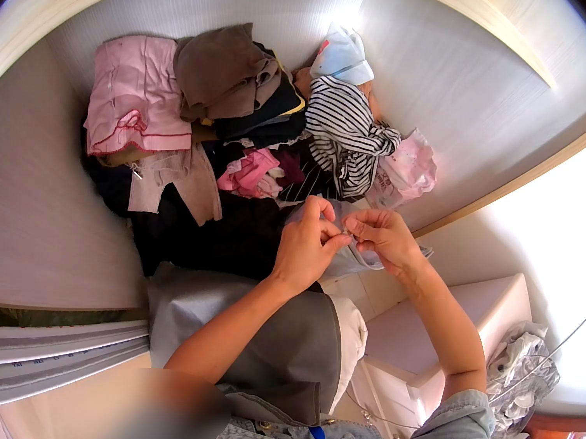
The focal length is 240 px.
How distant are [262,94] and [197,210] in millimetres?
289

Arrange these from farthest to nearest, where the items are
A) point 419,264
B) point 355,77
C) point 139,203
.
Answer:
point 355,77
point 139,203
point 419,264

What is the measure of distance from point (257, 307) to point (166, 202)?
1.173 feet

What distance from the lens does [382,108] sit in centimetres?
60.1

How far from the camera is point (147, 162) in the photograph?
41.5 cm

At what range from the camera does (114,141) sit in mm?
322

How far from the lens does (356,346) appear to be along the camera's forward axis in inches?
13.32

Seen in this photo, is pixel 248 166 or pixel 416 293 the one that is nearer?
pixel 416 293

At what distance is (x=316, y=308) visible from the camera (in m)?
0.34

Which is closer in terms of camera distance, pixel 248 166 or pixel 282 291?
pixel 282 291

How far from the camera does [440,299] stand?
25.4cm

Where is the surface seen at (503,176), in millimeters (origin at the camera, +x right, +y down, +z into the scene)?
(417, -97, 333)

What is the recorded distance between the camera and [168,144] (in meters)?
0.40

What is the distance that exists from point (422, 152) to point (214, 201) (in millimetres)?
510

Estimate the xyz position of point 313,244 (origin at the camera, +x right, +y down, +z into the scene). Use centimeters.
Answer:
(2.4, 2.9, 27.1)

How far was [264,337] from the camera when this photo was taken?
0.33 metres

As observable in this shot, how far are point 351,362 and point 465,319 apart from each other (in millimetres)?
193

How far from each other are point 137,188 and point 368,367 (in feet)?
2.06

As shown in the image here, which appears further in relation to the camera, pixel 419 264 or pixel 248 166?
pixel 248 166

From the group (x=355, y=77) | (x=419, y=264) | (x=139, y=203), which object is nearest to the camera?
(x=419, y=264)

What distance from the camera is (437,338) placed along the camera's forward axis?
25.3 cm

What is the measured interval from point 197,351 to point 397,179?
569mm

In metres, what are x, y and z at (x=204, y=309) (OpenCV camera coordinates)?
(-0.150, 0.151, 0.366)
